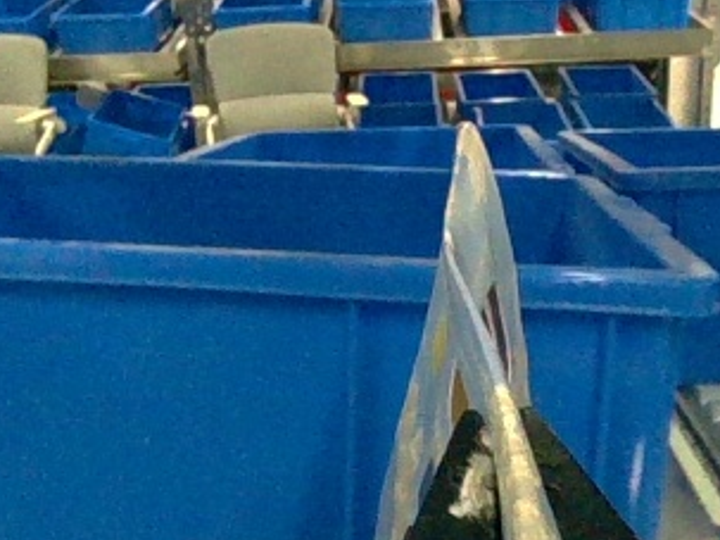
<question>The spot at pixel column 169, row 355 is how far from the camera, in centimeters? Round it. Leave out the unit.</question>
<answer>38</answer>
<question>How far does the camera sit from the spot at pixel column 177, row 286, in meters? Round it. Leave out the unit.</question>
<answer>0.37</answer>
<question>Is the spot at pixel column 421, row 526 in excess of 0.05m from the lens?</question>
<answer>yes</answer>
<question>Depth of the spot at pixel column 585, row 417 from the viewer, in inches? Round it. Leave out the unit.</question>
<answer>14</answer>
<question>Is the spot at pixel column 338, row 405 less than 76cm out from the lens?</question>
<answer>yes</answer>
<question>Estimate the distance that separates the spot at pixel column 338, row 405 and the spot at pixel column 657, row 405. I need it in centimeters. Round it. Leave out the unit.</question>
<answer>12</answer>
